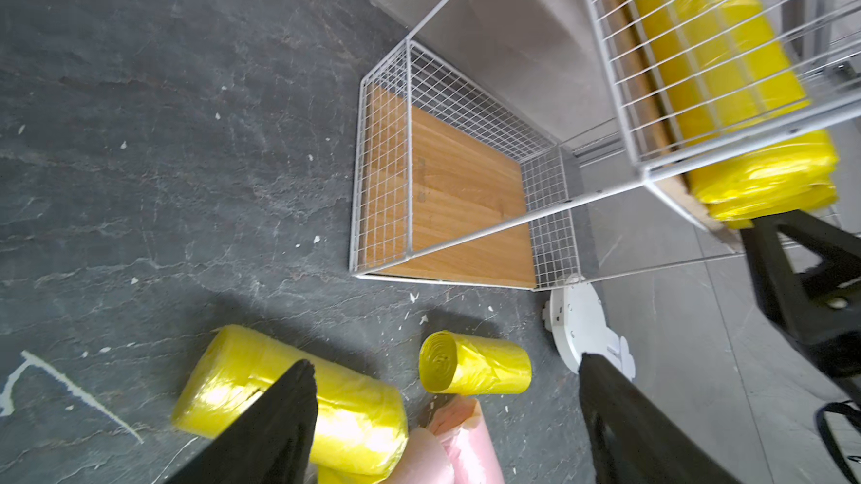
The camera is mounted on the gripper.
Needed: the hand-frame displacement taking the fingertips to the pink roll at 458,425.
[A] right 8 mm, down 208 mm, forward 107 mm
[B] right 8 mm, up 208 mm, forward 107 mm
A
To get my fingers lined up with the yellow roll at 465,364, which way and how far do I move sideways? A rough figure will do.
Right 14 mm
What is the remaining forward travel for the fingers to reach the yellow roll at 465,364?
[A] 292 mm
[B] 1396 mm
[C] 133 mm
[D] 638 mm
C
